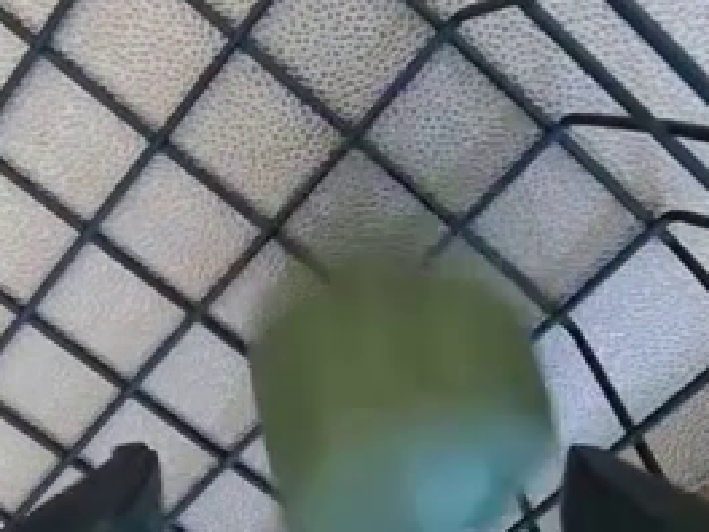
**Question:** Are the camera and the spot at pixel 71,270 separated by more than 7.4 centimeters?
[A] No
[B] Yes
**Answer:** B

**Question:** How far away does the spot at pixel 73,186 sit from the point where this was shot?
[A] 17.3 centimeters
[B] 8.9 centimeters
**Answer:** A

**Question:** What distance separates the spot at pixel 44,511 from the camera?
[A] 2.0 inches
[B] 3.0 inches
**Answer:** B

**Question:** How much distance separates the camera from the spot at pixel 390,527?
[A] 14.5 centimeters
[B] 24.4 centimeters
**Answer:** A

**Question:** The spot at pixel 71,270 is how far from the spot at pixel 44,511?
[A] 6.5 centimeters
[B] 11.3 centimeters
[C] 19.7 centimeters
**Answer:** B

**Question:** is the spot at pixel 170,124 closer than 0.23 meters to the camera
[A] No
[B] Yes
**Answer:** B

